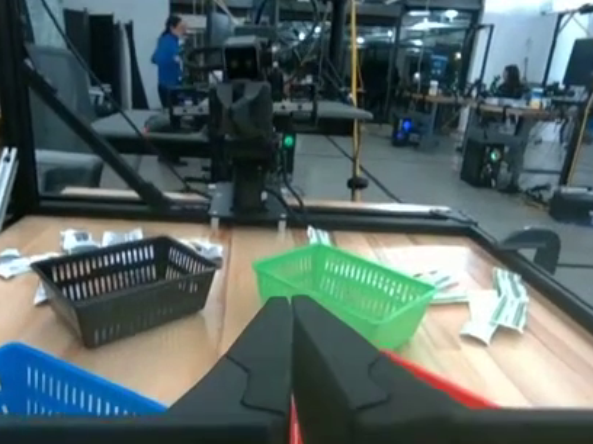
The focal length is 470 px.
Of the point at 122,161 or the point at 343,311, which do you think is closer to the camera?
the point at 343,311

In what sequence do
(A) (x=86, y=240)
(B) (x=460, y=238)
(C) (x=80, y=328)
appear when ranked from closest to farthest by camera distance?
(C) (x=80, y=328) < (A) (x=86, y=240) < (B) (x=460, y=238)

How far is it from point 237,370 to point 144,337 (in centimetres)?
39.3

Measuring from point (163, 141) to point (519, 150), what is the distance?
372.7cm

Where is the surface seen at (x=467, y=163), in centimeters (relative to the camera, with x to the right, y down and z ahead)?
(151.3, -52.3, 440.4)

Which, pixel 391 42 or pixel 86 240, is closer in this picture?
pixel 86 240

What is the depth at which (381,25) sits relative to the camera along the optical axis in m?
4.310

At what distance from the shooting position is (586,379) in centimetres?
43.9

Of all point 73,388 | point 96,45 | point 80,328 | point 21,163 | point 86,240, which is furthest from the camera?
point 96,45

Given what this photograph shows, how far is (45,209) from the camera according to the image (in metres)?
0.730

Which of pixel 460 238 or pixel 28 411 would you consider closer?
pixel 28 411

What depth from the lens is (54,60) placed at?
1.402 m

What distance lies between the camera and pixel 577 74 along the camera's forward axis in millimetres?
4002

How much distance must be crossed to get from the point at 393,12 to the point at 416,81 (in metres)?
0.644

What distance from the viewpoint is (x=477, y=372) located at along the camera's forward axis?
1.420 ft

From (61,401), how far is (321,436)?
276mm

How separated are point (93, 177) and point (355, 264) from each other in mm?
1213

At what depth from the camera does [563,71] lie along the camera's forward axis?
4.148 metres

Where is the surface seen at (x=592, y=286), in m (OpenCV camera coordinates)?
(1.630, 0.362, 2.764)

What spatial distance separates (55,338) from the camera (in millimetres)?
409

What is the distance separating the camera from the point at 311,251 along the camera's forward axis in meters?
0.540

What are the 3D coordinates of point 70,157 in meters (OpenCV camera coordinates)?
(-0.719, -0.206, 1.441)

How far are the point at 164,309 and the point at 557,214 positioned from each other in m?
3.951
